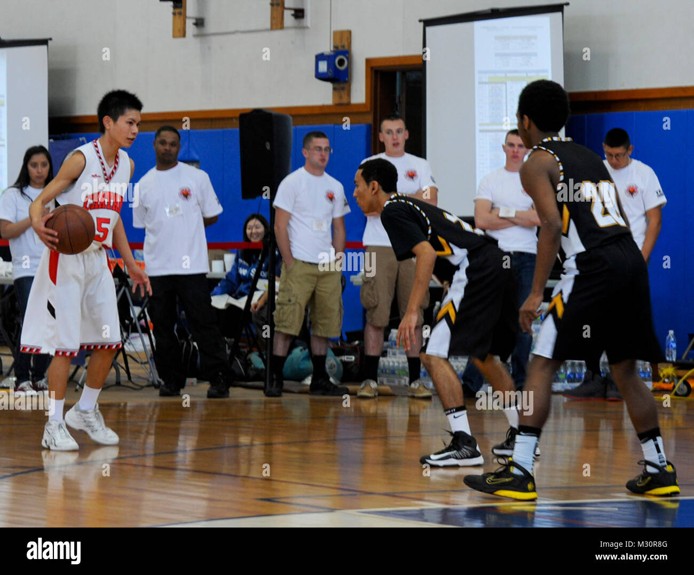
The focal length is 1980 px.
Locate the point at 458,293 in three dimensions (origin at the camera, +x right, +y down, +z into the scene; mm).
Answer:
(550, 28, 9799)

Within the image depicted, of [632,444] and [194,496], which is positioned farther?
[632,444]

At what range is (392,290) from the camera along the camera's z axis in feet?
54.7

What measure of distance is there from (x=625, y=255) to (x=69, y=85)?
64.2ft

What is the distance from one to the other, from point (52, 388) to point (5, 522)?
3.74 metres

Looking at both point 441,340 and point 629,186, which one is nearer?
point 441,340

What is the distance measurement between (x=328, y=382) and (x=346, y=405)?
4.87 ft

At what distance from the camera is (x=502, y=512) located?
7.30 m

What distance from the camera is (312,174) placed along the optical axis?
660 inches

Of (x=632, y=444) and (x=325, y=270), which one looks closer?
(x=632, y=444)

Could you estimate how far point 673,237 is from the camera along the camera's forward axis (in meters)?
20.0

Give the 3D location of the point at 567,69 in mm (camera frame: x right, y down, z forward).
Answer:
(2324, -2307, 20926)

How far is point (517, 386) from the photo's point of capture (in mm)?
14940

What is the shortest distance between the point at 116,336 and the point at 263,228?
30.5 ft

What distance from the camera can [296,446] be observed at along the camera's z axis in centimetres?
1091

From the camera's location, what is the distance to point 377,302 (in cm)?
1647

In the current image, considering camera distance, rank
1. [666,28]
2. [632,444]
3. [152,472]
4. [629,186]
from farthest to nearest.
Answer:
[666,28], [629,186], [632,444], [152,472]

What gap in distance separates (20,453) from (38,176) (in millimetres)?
5832

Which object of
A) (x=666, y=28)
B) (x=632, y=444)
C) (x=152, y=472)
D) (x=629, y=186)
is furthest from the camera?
(x=666, y=28)

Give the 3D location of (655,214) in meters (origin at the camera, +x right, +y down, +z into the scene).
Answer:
(2.50, -0.59, 16.06)

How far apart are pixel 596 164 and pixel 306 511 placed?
2.12 metres

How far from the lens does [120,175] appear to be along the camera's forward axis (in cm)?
1106

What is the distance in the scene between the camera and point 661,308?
20051 mm
